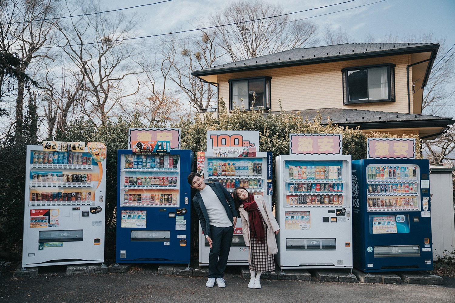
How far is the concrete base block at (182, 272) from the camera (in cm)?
528.9
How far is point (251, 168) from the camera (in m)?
5.574
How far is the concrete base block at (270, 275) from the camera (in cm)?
519.9
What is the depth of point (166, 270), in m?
5.332
